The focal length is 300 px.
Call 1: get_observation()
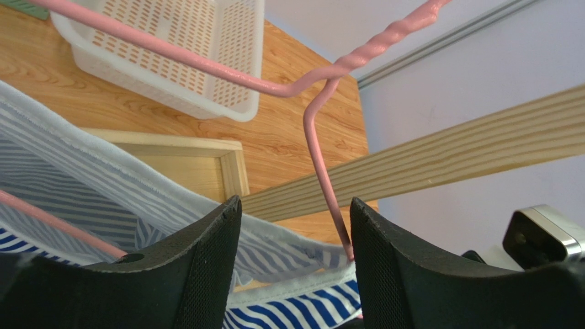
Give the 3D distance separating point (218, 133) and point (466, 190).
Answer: roughly 25.2 inches
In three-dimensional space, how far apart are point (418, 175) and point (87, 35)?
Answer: roughly 18.0 inches
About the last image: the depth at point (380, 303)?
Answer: roughly 3.7 inches
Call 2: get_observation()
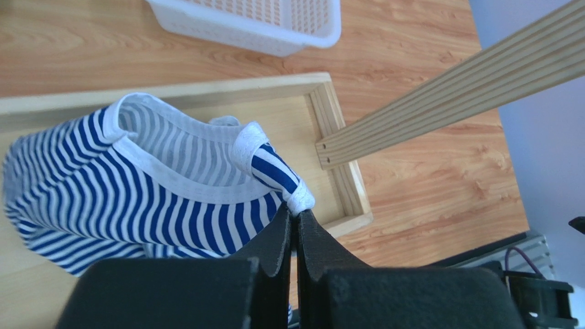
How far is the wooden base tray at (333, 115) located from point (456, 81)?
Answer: roughly 8.2 inches
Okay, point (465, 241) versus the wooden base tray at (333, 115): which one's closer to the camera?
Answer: the wooden base tray at (333, 115)
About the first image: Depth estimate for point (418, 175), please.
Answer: roughly 10.6 inches
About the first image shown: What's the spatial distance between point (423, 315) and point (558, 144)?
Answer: roughly 8.5 inches
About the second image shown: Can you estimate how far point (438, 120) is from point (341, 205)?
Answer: roughly 9.0 inches
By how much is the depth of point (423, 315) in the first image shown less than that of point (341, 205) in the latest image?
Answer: 16.1 inches
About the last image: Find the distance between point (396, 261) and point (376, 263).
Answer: roughly 1.8 inches
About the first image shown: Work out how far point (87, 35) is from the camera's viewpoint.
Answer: roughly 15.7 inches
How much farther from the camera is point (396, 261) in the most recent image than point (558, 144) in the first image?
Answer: 11.8 inches
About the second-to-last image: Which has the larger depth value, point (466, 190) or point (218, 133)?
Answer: point (466, 190)
